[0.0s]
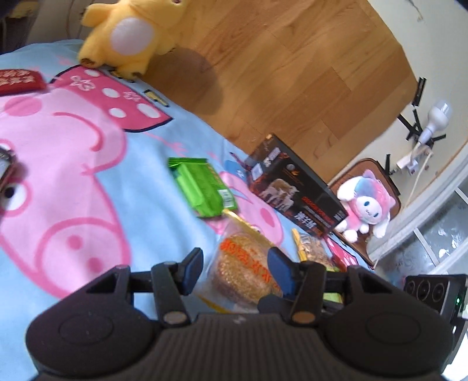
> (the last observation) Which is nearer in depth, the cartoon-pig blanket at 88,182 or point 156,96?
cartoon-pig blanket at 88,182
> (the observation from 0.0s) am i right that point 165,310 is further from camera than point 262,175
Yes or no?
no
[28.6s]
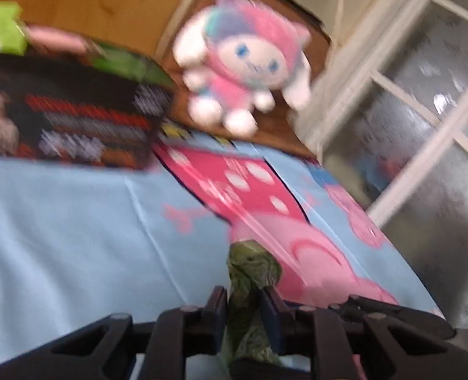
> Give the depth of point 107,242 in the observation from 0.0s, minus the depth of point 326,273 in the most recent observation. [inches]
-7.0
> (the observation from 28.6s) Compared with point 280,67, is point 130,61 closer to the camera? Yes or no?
yes
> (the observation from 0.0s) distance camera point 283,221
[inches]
14.1
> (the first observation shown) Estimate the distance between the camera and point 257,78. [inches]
17.7
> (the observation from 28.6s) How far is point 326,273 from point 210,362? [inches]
7.1
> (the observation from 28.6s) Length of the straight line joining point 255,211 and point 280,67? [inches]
9.1
